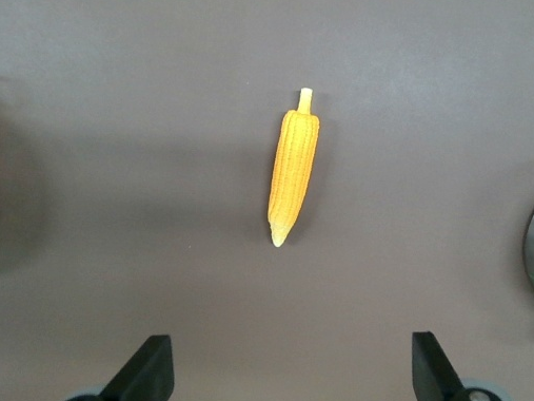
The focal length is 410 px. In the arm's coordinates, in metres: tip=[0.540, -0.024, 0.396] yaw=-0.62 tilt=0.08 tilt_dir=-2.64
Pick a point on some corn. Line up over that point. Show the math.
Corn: at (293, 168)
Where the gripper would land: (319, 179)
Gap right in the image: about -0.032 m
Gap up in the image: about 0.021 m
Image right, in the arm's axes = (cos(yaw), sin(yaw)) = (cos(-0.62), sin(-0.62)) = (0.814, -0.581)
Image up, in the arm's axes = (-sin(yaw), cos(yaw)) = (0.581, 0.814)
Move = gap right * image right + gap up * image up = -0.032 * (0.814, -0.581) + 0.021 * (0.581, 0.814) = (-0.014, 0.036) m
Goal = tip + move = (0.540, -0.024) + (-0.014, 0.036) = (0.526, 0.012) m
Length of the move = sqrt((-0.014)^2 + 0.036^2) = 0.039 m
Lined up to begin with (within 0.02 m)? 0.039 >= 0.02, so no
